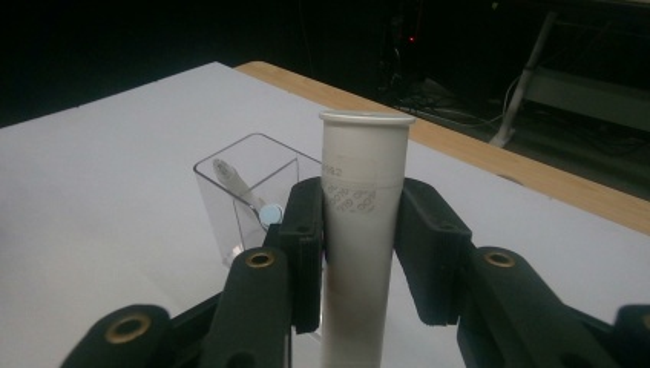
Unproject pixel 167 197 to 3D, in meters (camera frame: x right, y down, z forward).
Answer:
(-0.166, 0.014, 0.351)

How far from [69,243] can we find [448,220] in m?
0.35

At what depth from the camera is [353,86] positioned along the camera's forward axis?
182.1 centimetres

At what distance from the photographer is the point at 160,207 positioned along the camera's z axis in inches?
13.35

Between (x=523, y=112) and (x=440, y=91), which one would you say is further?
(x=440, y=91)

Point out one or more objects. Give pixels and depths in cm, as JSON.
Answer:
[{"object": "box", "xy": [246, 187], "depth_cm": 21.2}, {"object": "tube", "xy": [362, 190], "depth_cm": 7.6}]

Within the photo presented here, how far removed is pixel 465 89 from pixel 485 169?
1.58 meters

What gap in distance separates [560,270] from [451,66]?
178.4 centimetres

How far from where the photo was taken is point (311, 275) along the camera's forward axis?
2.62 inches

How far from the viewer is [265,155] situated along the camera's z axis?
0.26 m

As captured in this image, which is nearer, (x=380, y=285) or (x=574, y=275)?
(x=380, y=285)

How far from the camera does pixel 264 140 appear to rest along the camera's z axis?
0.843ft

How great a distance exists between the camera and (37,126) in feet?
1.48

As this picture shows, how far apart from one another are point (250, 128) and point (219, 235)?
23.4 cm

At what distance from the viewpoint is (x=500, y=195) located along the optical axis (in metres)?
0.37

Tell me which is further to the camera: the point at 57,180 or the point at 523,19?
the point at 523,19

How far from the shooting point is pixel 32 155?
1.315ft

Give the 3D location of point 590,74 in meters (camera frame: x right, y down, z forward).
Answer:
(1.220, -0.502, 1.516)
